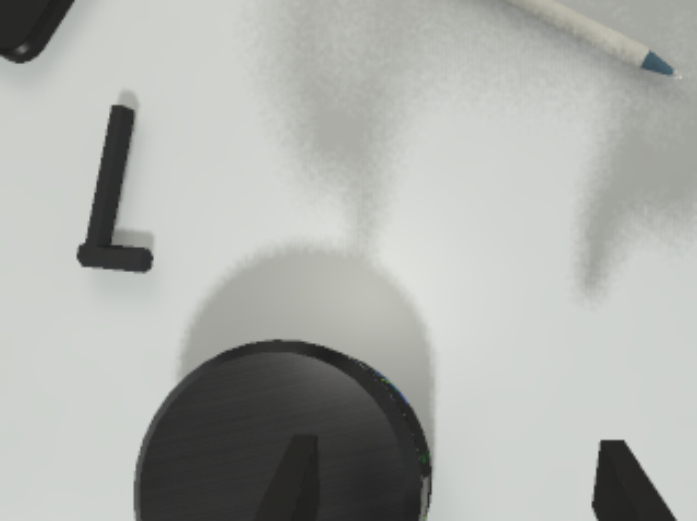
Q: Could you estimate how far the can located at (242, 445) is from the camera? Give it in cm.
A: 19.1 centimeters
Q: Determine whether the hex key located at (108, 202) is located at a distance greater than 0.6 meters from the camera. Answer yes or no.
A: no
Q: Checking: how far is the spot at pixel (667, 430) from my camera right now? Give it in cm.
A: 19.6 centimeters
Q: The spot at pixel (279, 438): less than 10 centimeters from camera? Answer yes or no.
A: no
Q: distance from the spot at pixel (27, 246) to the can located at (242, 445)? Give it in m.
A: 0.125 meters
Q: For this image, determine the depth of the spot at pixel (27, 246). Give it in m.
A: 0.263 meters
